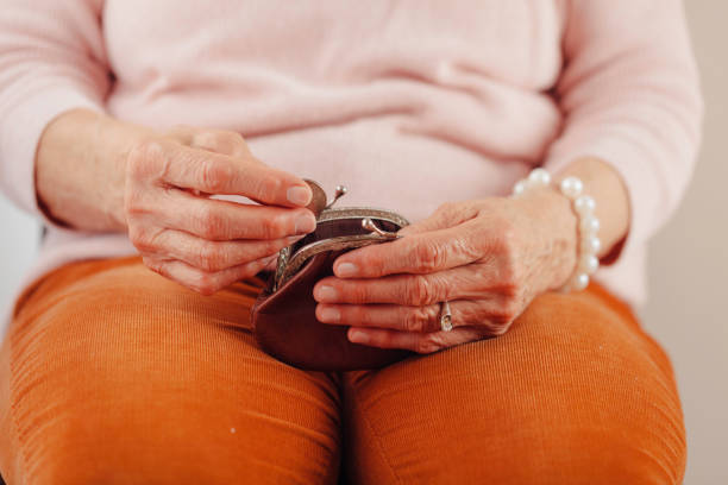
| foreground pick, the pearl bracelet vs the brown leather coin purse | the brown leather coin purse |
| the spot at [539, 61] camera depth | 575 millimeters |
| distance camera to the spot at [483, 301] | 457 millimeters |
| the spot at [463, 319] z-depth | 455 millimeters |
